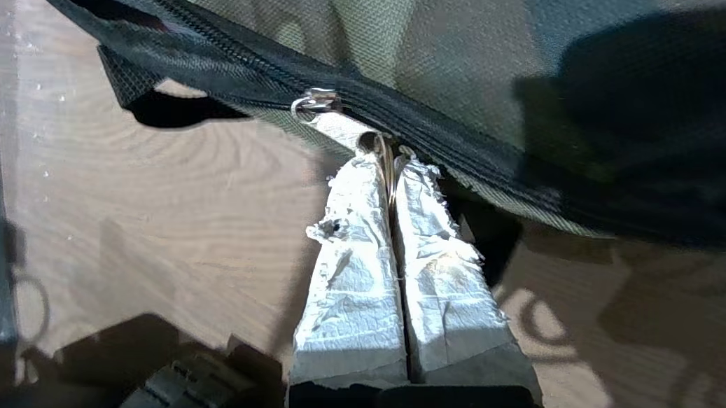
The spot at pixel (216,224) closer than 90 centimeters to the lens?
Yes
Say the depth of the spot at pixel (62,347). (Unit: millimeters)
Depth: 489 millimeters.
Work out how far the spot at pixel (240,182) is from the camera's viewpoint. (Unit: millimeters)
I'd estimate 349 millimeters.
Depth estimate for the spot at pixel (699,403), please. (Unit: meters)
Roughly 0.254 meters from the viewpoint.
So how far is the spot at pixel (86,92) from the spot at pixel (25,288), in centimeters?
It comes to 26.2 centimeters.
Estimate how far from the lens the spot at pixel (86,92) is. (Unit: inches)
About 15.7 inches.
